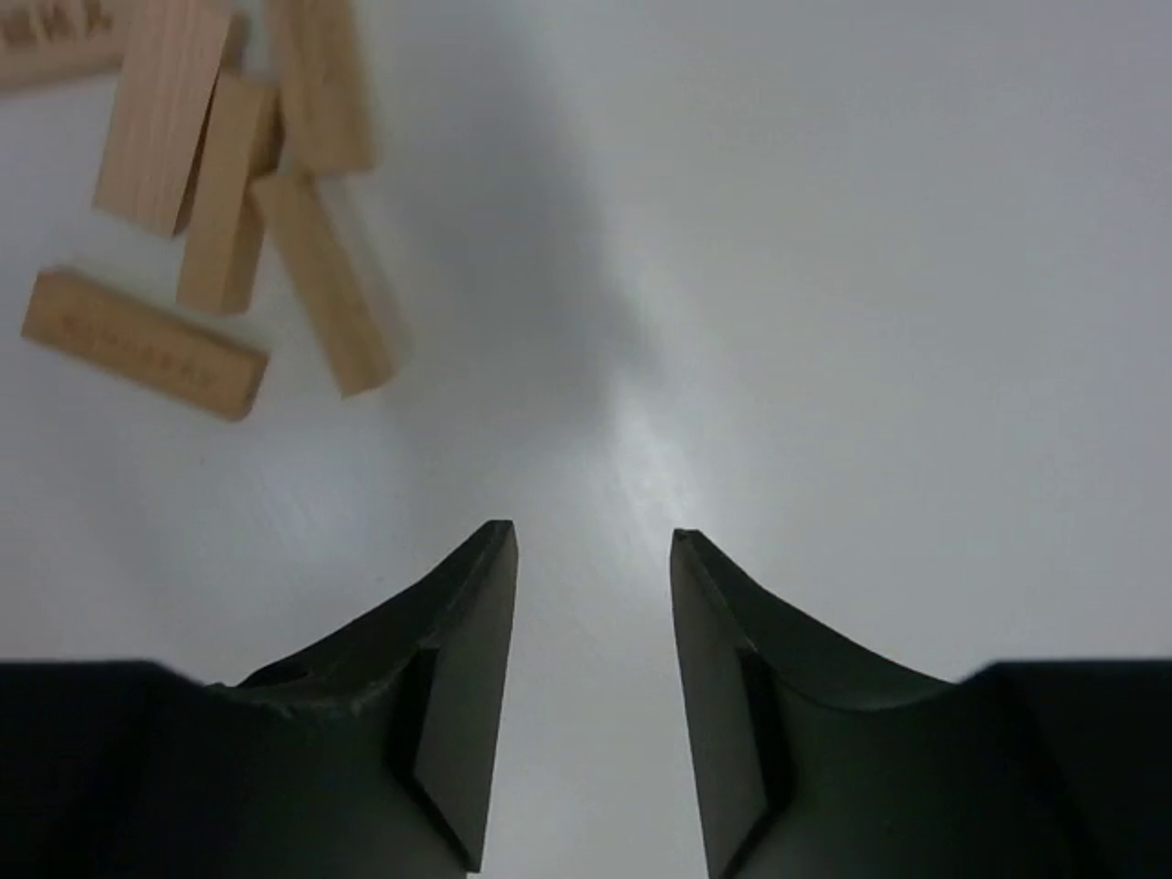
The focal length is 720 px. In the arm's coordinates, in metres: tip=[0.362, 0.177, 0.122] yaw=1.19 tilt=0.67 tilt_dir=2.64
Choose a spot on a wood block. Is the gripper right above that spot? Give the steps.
Wood block: pixel (132, 339)
Spot straight below the gripper: (557, 440)
Gap right in the image ≈ -0.147 m
Gap up in the image ≈ 0.041 m
Image right, in the arm's axes = (cos(yaw), sin(yaw)) = (cos(1.19), sin(1.19)) = (0.372, 0.928)
Image up, in the arm's axes = (-sin(yaw), cos(yaw)) = (-0.928, 0.372)
Move = gap right · image right + gap up · image up = -0.147 · (0.372, 0.928) + 0.041 · (-0.928, 0.372) = (-0.093, -0.121) m
Target = tip + move = (0.362, 0.177) + (-0.093, -0.121) = (0.269, 0.056) m
Length of the move = √((-0.093)² + (-0.121)²) = 0.153 m
Lined up (within 0.02 m)? 0.153 ≥ 0.02, so no
